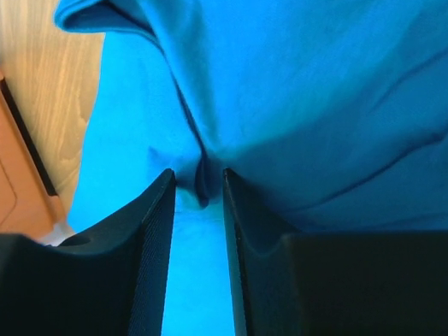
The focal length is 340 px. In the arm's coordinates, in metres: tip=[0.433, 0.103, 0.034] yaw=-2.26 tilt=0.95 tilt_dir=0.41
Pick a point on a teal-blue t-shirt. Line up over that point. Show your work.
Teal-blue t-shirt: at (319, 54)
Spot straight below the gripper: (215, 168)
Offset right in the image ~ 0.045 m
Offset up in the image ~ 0.062 m
Image right, in the arm's axes = (cos(yaw), sin(yaw)) = (cos(-2.26), sin(-2.26)) = (-0.636, -0.772)
Image up, in the arm's axes = (-sin(yaw), cos(yaw)) = (0.772, -0.636)
Move = offset right * image right + offset up * image up = 0.045 * (-0.636, -0.772) + 0.062 * (0.772, -0.636) = (0.019, -0.074) m
New position = tip + move = (0.433, 0.103) + (0.019, -0.074) = (0.452, 0.029) m
Length of the move = sqrt(0.019**2 + (-0.074)**2) = 0.076 m
Lined up to begin with (within 0.02 m)? 0.076 >= 0.02, so no
